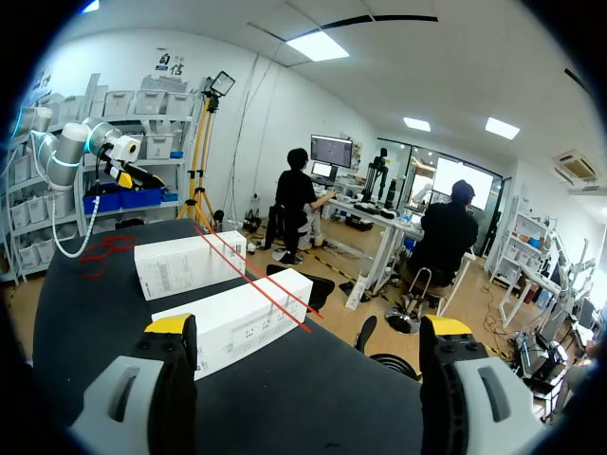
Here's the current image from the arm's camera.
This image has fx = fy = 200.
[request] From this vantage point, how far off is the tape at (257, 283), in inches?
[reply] Its depth is about 12.9 inches.
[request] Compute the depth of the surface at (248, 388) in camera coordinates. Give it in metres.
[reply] I'd estimate 0.229 metres.
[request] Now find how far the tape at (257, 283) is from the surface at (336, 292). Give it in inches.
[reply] 63.9 inches
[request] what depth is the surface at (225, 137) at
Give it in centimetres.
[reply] Roughly 226.9 centimetres.
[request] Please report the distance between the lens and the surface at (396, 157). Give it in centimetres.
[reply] Its depth is about 527.9 centimetres.
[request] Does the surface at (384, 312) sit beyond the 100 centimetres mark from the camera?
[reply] Yes.
